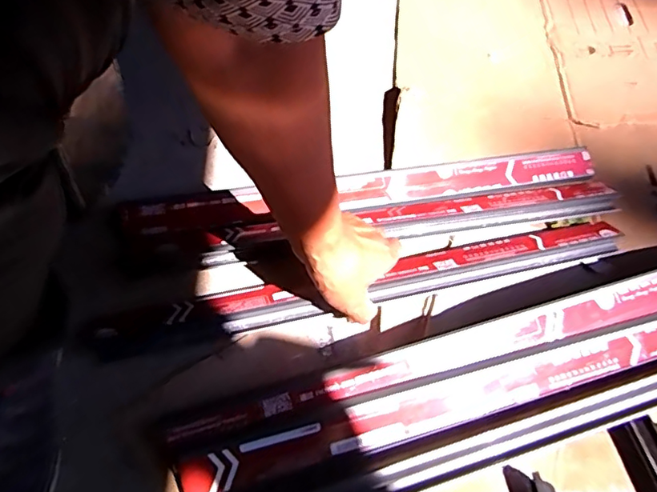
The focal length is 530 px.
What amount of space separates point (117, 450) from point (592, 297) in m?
0.49

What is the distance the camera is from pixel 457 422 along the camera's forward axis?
0.52m

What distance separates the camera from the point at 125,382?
1.690 feet

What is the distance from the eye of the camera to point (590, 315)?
565 mm

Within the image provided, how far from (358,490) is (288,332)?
0.16m

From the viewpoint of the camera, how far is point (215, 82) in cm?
32.7

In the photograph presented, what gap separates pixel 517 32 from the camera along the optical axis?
3.113ft

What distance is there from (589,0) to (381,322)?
2.673 ft

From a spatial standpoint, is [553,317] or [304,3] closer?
[304,3]

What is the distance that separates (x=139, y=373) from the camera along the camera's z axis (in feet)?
1.71

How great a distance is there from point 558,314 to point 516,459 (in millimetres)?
151

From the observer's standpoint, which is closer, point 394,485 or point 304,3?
point 304,3

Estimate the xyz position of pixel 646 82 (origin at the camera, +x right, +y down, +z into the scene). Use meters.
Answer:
(0.531, -0.274, 0.853)

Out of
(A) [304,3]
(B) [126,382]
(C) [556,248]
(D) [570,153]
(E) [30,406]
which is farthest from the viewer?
(D) [570,153]

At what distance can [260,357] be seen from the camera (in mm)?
556

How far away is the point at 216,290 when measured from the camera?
605 mm

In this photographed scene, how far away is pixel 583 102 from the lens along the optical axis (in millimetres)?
834

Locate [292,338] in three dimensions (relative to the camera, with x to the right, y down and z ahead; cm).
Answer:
(-3.7, 9.5, 56.9)

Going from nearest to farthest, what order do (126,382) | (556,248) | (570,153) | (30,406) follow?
(30,406) < (126,382) < (556,248) < (570,153)

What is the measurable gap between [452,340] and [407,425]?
0.10m

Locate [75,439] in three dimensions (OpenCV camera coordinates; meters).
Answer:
(-0.218, 0.166, 0.486)

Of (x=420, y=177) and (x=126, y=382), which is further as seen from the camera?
(x=420, y=177)

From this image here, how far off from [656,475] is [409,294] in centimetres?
28.7
